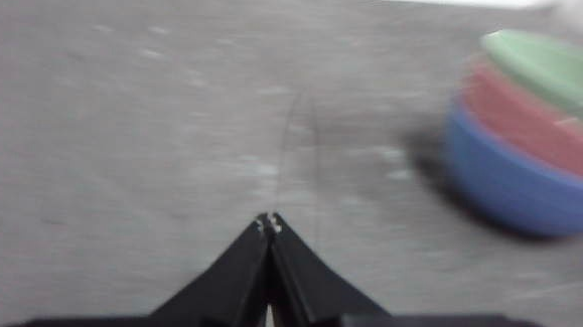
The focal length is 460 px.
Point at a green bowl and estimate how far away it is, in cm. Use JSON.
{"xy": [555, 62], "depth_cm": 38.3}
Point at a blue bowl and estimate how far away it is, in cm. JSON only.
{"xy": [524, 193], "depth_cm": 29.5}
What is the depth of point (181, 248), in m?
0.280
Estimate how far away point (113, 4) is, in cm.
61.1
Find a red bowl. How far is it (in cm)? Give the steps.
Position in the image: (513, 113)
Edge pixels: (513, 144), (541, 101)
Size in the image = √((541 - 513)² + (144 - 101)²) = 51 px
True size ≈ 3.1 cm
Depth = focal length · true size / size in the image = 460 · 3.1 / 51 = 28.0 cm
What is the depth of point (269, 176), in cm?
35.2
